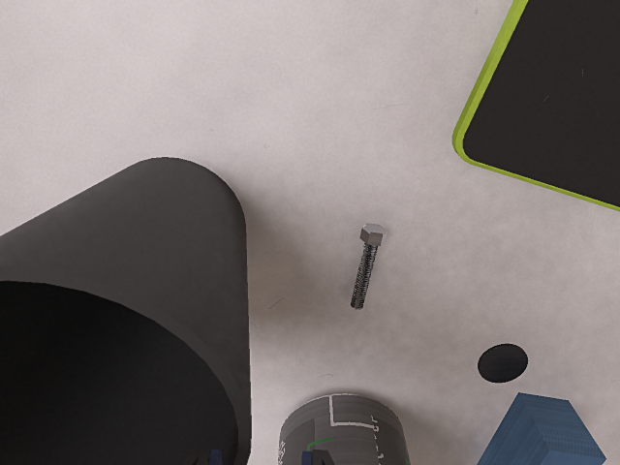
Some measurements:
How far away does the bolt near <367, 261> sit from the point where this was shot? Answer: I'd estimate 194 millimetres.
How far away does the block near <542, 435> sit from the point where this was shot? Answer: I'd estimate 216 millimetres.
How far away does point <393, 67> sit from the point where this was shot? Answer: I'd estimate 166 millimetres.
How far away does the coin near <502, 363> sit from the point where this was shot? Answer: I'd estimate 228 millimetres.
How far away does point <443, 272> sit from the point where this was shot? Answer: I'd estimate 206 millimetres.
